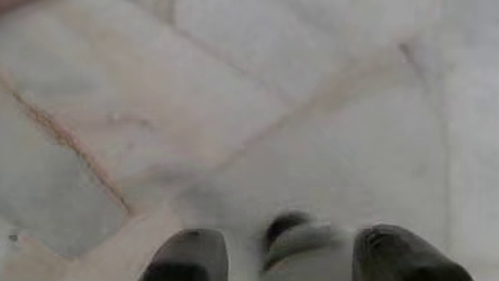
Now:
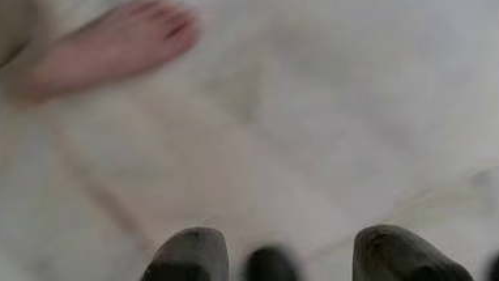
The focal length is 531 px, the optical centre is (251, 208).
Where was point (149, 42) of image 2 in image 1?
out of view
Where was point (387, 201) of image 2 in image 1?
[315, 80]
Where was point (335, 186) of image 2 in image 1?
[261, 72]
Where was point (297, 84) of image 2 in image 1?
out of view
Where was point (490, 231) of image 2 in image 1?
[421, 97]
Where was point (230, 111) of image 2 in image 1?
[150, 14]
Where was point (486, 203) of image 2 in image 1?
[413, 69]
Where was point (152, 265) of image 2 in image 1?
on the gripper
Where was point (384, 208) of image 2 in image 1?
[313, 87]
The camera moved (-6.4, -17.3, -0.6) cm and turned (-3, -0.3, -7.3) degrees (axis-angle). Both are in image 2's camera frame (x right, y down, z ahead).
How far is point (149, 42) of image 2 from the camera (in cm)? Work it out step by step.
Same point in image 1: out of view, so can't triangulate
Depth ~ 64.7 cm
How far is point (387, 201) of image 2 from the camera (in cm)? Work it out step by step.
Same point in image 1: (315, 80)
Lens distortion: small
With the camera's turn undone = (315, 80) rotated by (3, 0.3, 7.3) degrees = (336, 60)
Disparity in y = 60 - 201 = -141 px
Pixels from centre = 60 - 208 = -148 px
Depth = (focal length * move down - pixels from centre * move ahead) / disparity = (531 * (-17.3) - (-148) * (-0.6)) / (-141) = (-9186.3 - 88.8) / (-141) = -9275.1 / (-141) = 65.8 cm
